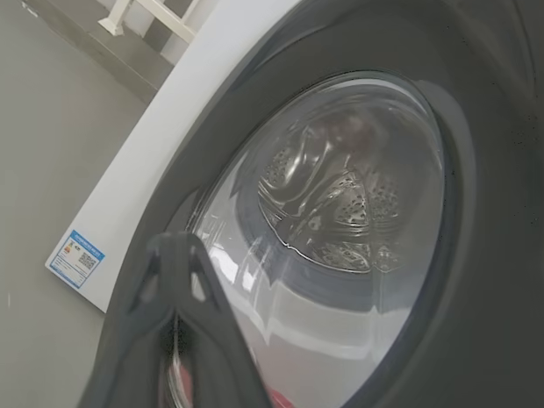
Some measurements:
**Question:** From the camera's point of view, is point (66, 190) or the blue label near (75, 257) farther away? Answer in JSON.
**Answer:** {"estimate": "point (66, 190)"}

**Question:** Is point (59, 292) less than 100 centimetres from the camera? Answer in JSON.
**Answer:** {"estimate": true}

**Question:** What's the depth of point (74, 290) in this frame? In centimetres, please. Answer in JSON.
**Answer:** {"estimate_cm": 74.1}

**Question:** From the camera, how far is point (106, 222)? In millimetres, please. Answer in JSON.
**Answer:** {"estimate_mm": 637}

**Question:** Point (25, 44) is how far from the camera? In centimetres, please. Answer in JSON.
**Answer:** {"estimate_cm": 109.9}

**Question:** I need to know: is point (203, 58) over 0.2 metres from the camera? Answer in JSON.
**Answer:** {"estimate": true}

